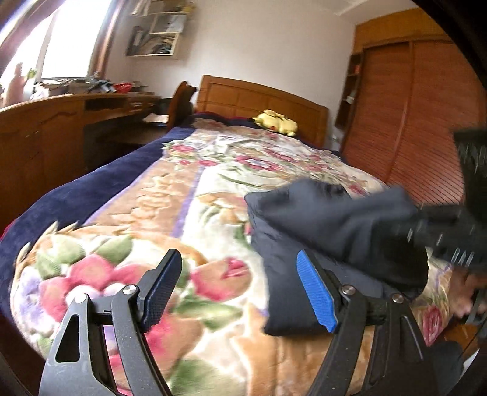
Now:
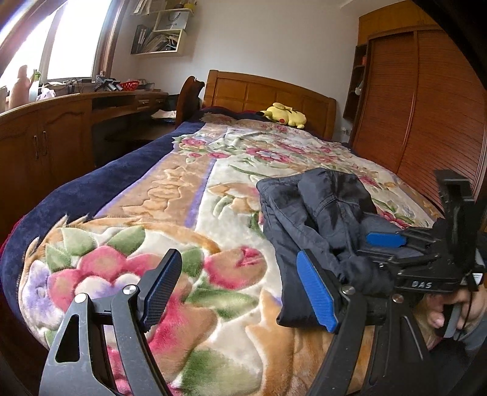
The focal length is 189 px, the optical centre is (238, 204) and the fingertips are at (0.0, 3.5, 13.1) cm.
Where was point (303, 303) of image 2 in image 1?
[290, 312]
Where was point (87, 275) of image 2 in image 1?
[77, 284]
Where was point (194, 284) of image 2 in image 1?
[181, 295]
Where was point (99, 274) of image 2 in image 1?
[89, 283]
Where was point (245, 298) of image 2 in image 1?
[230, 310]
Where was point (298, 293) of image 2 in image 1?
[285, 302]
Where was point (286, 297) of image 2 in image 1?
[273, 307]
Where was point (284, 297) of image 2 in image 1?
[270, 307]
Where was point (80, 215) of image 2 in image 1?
[70, 222]
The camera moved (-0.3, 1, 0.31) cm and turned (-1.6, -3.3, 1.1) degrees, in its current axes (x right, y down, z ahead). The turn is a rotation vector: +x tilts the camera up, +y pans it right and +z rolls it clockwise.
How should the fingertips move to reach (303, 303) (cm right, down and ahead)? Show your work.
Match in image 1: (290, 312)
Lens distortion: too large to triangulate
Depth: about 14.1 cm
Right of the camera: about 5.7 cm
Down from the camera: about 8.6 cm
Offset = (right, down, depth) - fingertips = (5.7, 8.6, 14.1) - (0.0, 3.5, 13.1) = (5.7, 5.1, 1.0) cm
Is that point where the fingertips would close? no
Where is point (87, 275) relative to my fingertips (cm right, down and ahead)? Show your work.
Match in image 1: (77, 284)
Lens distortion: too large to triangulate
Depth: about 14.8 cm
Right of the camera: about -16.9 cm
Down from the camera: about 7.9 cm
Offset = (right, down, depth) - fingertips = (-16.9, 7.9, 14.8) - (0.0, 3.5, 13.1) = (-16.9, 4.4, 1.7) cm
Is that point where the fingertips would close? no
